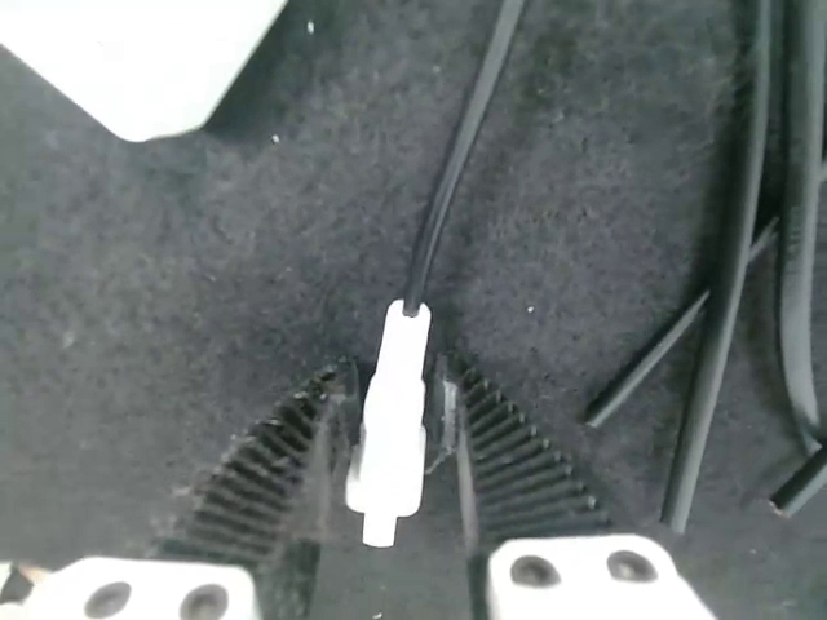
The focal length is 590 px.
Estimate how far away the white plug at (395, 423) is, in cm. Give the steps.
Real size ≈ 1.2 cm
Opposite edges: (364, 421), (423, 426)
Size in the image = √((423 − 364)² + (426 − 421)²) = 59 px
Distance from the camera = focal length × real size / size in the image = 590 × 1.2 / 59 = 12.0 cm
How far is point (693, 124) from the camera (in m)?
0.100
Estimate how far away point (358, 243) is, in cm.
10.8
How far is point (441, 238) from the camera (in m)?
0.108
